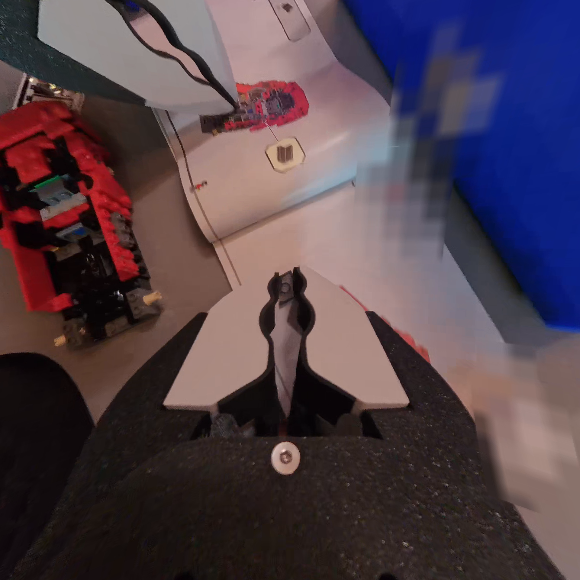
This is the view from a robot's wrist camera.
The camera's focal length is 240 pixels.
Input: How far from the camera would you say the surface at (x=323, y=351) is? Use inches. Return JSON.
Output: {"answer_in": 3}
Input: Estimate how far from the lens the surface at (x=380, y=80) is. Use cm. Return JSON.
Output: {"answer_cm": 16}
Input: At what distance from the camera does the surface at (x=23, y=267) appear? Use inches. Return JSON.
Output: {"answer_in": 5}
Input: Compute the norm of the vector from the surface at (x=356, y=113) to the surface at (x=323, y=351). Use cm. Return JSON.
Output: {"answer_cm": 14}
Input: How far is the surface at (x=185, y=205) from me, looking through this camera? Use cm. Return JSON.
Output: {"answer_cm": 16}
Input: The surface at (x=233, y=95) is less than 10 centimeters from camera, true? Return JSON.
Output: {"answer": false}
